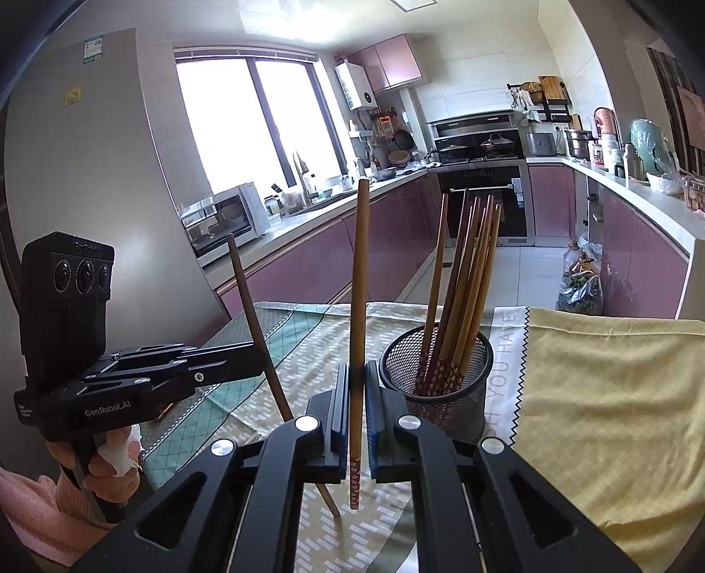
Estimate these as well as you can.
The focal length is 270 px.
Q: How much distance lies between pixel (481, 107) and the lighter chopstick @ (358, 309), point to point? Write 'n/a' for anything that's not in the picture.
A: That's roughly 296.0 centimeters.
